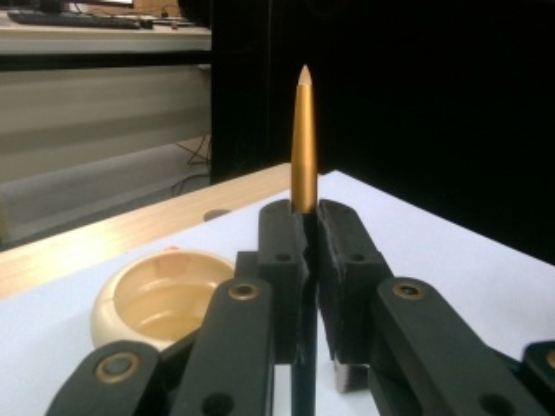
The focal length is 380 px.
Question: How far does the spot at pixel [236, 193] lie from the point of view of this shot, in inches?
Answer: 23.2 in.

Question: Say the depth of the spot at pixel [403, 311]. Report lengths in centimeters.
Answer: 6.4 cm.

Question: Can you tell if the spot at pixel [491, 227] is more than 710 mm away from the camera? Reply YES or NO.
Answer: YES.

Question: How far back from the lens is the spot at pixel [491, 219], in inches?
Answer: 40.8 in.

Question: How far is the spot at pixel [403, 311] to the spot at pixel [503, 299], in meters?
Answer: 0.429 m.

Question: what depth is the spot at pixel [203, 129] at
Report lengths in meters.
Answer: 1.892 m.

